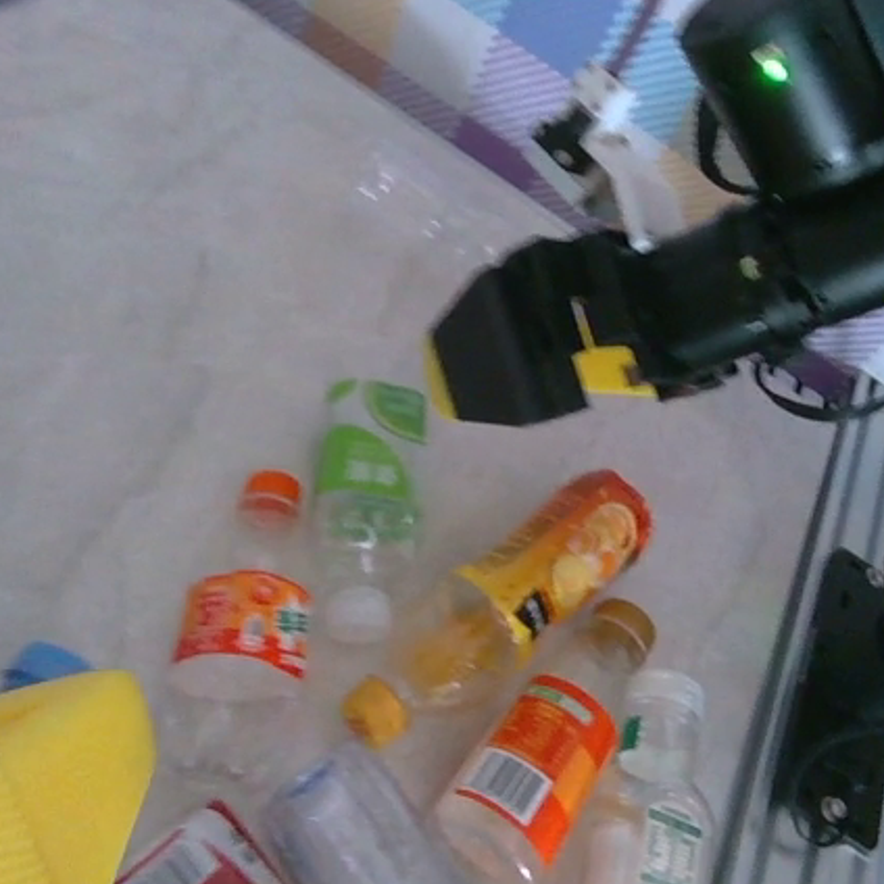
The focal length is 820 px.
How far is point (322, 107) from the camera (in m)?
0.67
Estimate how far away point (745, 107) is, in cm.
24.8
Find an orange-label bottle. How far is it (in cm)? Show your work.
Position in the image: (538, 766)
Endpoints: (508, 819), (591, 696)
Apparent size = sqrt((591 - 508)**2 + (819 - 696)**2) = 148 px
Physical size ~ 7.1 cm
Distance = focal length * physical size / apparent size = 820 * 7.1 / 148 = 39.3 cm
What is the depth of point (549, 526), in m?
0.45
